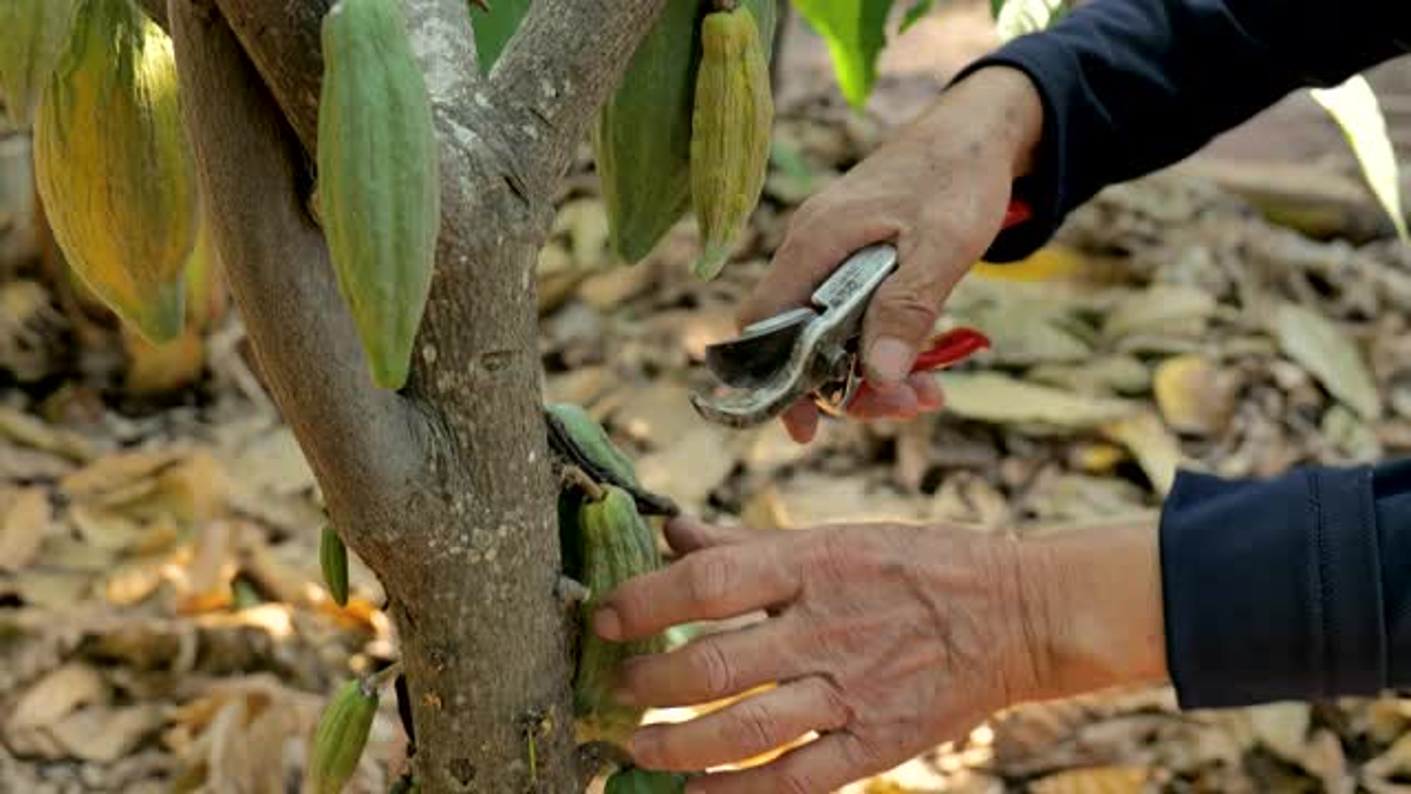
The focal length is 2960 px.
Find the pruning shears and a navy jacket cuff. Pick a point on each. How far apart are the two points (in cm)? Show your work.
Pruning shears: at (819, 349), depth ~ 147.5 cm
Navy jacket cuff: at (1273, 587), depth ~ 142.3 cm
Difference across the image ~ 24.5 cm
Depth difference = 147.5 - 142.3 = 5.2 cm
Straight-line distance = sqrt(difference across the image**2 + depth difference**2) = sqrt(24.5**2 + 5.2**2) = 25.0 cm
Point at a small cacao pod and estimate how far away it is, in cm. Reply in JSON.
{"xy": [602, 572], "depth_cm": 140.5}
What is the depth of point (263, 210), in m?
1.216
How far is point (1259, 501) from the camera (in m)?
1.437
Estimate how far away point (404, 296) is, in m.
1.144
